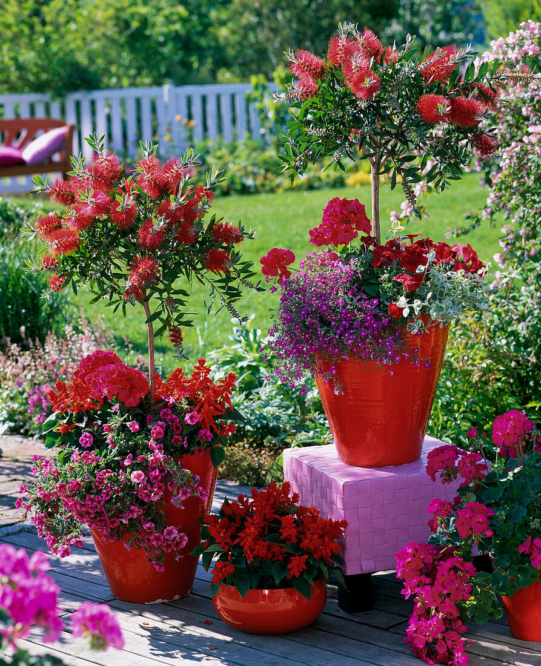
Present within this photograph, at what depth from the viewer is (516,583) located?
83.8 inches

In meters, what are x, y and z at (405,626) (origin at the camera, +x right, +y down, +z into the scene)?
(0.40, 0.87, 2.35)

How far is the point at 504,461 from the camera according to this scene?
2564 millimetres

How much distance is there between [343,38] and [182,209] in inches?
29.5

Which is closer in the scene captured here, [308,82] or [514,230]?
[308,82]

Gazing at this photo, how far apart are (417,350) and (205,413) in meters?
0.68

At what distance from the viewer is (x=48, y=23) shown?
12.3m

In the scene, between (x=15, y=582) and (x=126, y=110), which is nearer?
(x=15, y=582)

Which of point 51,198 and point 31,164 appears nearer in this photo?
point 51,198

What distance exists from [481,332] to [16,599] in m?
3.01

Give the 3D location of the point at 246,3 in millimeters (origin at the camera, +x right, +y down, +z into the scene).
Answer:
(-384, -5364, 12953)

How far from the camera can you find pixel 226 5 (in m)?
14.6

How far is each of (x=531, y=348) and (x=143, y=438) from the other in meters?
1.95

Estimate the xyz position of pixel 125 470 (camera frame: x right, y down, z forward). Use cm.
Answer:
(-44, 42, 241)

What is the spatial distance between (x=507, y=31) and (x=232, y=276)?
1155cm

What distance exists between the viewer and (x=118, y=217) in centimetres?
240

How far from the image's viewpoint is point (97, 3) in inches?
498

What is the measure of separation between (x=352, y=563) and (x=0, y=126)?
22.9ft

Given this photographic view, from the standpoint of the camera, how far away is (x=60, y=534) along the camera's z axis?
246cm

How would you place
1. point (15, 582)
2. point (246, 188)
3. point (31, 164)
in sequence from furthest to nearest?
1. point (246, 188)
2. point (31, 164)
3. point (15, 582)

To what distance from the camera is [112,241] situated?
2.45m

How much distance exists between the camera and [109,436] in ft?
8.04

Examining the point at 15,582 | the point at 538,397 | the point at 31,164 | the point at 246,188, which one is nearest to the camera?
the point at 15,582
